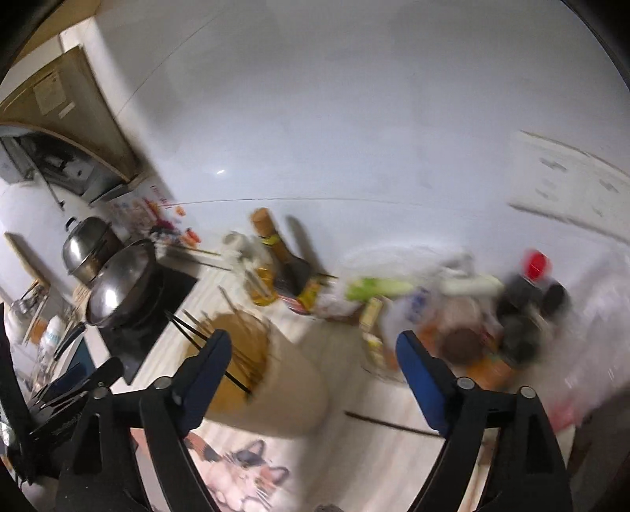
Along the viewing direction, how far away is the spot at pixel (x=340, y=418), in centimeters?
33.7 cm
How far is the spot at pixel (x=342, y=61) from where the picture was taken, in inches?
6.6 in
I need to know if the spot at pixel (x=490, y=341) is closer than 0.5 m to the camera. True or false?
True
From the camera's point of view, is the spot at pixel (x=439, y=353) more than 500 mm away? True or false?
False
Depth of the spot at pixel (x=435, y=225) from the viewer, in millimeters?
274 mm
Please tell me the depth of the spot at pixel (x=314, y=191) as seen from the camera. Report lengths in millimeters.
323 mm
